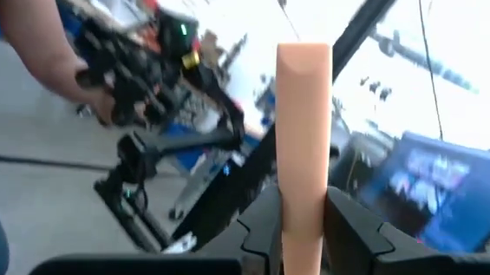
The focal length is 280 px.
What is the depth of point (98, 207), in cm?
162.7
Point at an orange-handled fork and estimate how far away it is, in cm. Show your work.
Location: (303, 149)
Opposite edges: (277, 173), (327, 173)
Apparent size = 327 - 277 = 50 px
Real size ≈ 1.7 cm
Distance = focal length × real size / apparent size = 280 × 1.7 / 50 = 9.5 cm
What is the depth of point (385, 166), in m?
1.314
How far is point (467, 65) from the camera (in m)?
2.830
